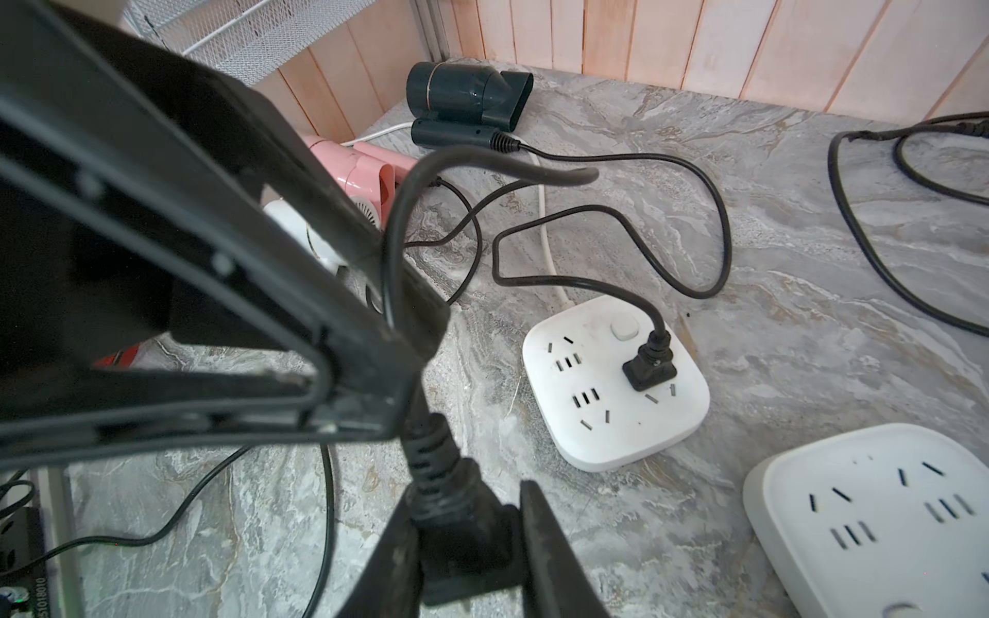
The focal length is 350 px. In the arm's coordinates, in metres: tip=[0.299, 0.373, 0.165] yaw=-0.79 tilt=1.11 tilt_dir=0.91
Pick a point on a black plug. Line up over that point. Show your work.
Black plug: at (465, 551)
Where the gripper would land: (476, 501)
Error right in the picture ≈ 0.001 m
Error up in the picture ≈ -0.011 m
Picture right, in the arm's axes = (cos(yaw), sin(yaw)) = (cos(-0.79), sin(-0.79)) = (0.704, -0.710)
Picture up, in the arm's axes = (-sin(yaw), cos(yaw)) = (0.710, 0.704)
Move = error right × picture right + error up × picture up = 0.001 × (0.704, -0.710) + (-0.011) × (0.710, 0.704) = (-0.007, -0.008) m
Target = tip + move = (0.299, 0.373) + (-0.007, -0.008) = (0.292, 0.365) m
Distance to move = √((-0.007)² + (-0.008)²) = 0.011 m
Lined up to begin with (within 0.02 m)? 0.011 < 0.02, so yes
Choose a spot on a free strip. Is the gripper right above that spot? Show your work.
Free strip: at (877, 578)
Where the gripper would land: (476, 501)
Error right in the picture ≈ 0.148 m
Error up in the picture ≈ -0.014 m
Picture right, in the arm's axes = (cos(yaw), sin(yaw)) = (cos(-0.79), sin(-0.79)) = (0.704, -0.710)
Picture up, in the arm's axes = (-sin(yaw), cos(yaw)) = (0.710, 0.704)
Move = error right × picture right + error up × picture up = 0.148 × (0.704, -0.710) + (-0.014) × (0.710, 0.704) = (0.094, -0.115) m
Target = tip + move = (0.299, 0.373) + (0.094, -0.115) = (0.393, 0.258) m
Distance to move = √(0.094² + (-0.115)²) = 0.149 m
Lined up (within 0.02 m)? 0.149 ≥ 0.02, so no
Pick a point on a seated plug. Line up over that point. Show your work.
Seated plug: at (648, 368)
Where the gripper would land: (476, 501)
Error right in the picture ≈ 0.077 m
Error up in the picture ≈ 0.076 m
Picture right, in the arm's axes = (cos(yaw), sin(yaw)) = (cos(-0.79), sin(-0.79)) = (0.704, -0.710)
Picture up, in the arm's axes = (-sin(yaw), cos(yaw)) = (0.710, 0.704)
Move = error right × picture right + error up × picture up = 0.077 × (0.704, -0.710) + 0.076 × (0.710, 0.704) = (0.108, -0.001) m
Target = tip + move = (0.299, 0.373) + (0.108, -0.001) = (0.407, 0.372) m
Distance to move = √(0.108² + (-0.001)²) = 0.108 m
Lined up to begin with (within 0.02 m)? 0.108 ≥ 0.02, so no
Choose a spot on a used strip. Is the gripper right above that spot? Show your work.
Used strip: at (616, 444)
Where the gripper would land: (476, 501)
Error right in the picture ≈ 0.053 m
Error up in the picture ≈ 0.043 m
Picture right, in the arm's axes = (cos(yaw), sin(yaw)) = (cos(-0.79), sin(-0.79)) = (0.704, -0.710)
Picture up, in the arm's axes = (-sin(yaw), cos(yaw)) = (0.710, 0.704)
Move = error right × picture right + error up × picture up = 0.053 × (0.704, -0.710) + 0.043 × (0.710, 0.704) = (0.068, -0.007) m
Target = tip + move = (0.299, 0.373) + (0.068, -0.007) = (0.367, 0.366) m
Distance to move = √(0.068² + (-0.007)²) = 0.068 m
Lined up (within 0.02 m)? 0.068 ≥ 0.02, so no
